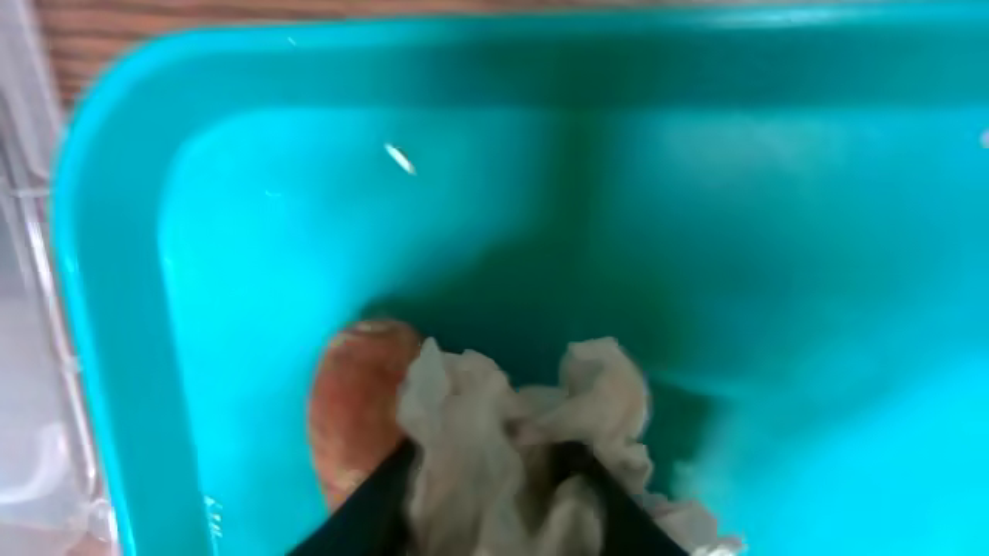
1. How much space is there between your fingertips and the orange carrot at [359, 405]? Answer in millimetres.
28
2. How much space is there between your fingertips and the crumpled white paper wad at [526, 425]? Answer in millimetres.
14
